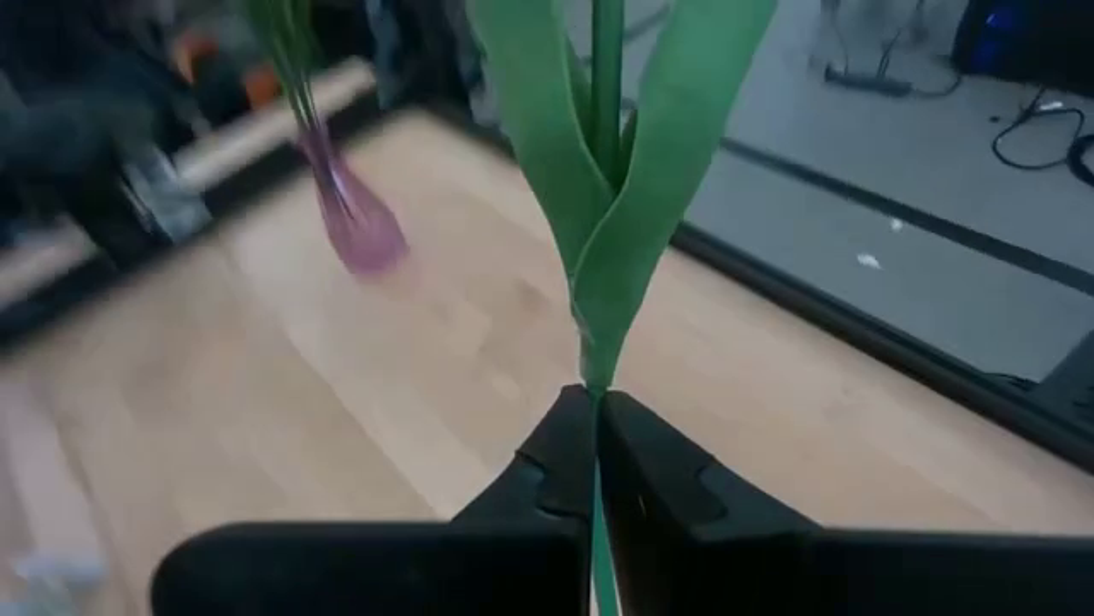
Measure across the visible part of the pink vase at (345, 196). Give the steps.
Physical span ≈ 14.4 cm
Opposite edges: (313, 131), (382, 268)
Apparent span = sqrt((382 - 313)^2 + (268 - 131)^2) = 153 px
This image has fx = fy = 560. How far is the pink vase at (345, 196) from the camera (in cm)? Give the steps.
Distance = focal length * physical span / apparent span = 560 * 14.4 / 153 = 52.7 cm
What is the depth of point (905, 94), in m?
1.959
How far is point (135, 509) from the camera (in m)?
0.425
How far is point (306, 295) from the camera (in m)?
0.544
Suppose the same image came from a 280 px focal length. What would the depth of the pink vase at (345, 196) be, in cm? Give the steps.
Distance = focal length * physical span / apparent span = 280 * 14.4 / 153 = 26.4 cm
